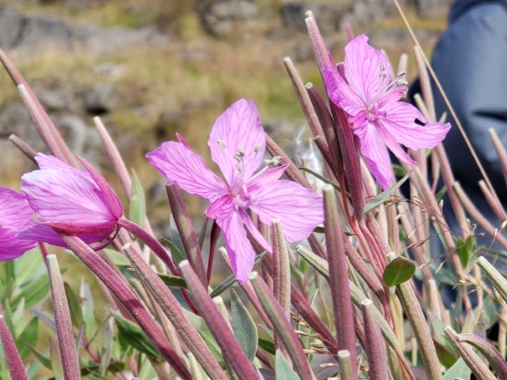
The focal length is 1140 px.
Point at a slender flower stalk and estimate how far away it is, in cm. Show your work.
Location: (338, 275)
Edge pixels: (327, 189), (351, 371)
Apparent size = √((351 − 327)² + (371 − 189)²) = 184 px
Physical size ≈ 4.1 cm
Depth = focal length × physical size ÷ apparent size = 1140 × 4.1 ÷ 184 = 25.4 cm
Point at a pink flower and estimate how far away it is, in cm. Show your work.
Location: (241, 184)
Edge pixels: (179, 136), (296, 240)
Apparent size = √((296 − 179)² + (240 − 136)²) = 157 px
Physical size ≈ 4.3 cm
Depth = focal length × physical size ÷ apparent size = 1140 × 4.3 ÷ 157 = 31.2 cm
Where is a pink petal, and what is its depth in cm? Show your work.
Location: (65, 196)
Edge pixels: (22, 183), (116, 217)
Apparent size = √((116 − 22)² + (217 − 183)²) = 100 px
Physical size ≈ 2.6 cm
Depth = focal length × physical size ÷ apparent size = 1140 × 2.6 ÷ 100 = 29.6 cm
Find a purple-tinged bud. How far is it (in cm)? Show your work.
Location: (70, 202)
Edge pixels: (22, 181), (117, 223)
Apparent size = √((117 − 22)² + (223 − 181)²) = 104 px
Physical size ≈ 2.7 cm
Depth = focal length × physical size ÷ apparent size = 1140 × 2.7 ÷ 104 = 29.6 cm
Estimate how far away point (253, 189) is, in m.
0.318
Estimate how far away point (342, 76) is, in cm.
32.1
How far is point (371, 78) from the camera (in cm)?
33.1
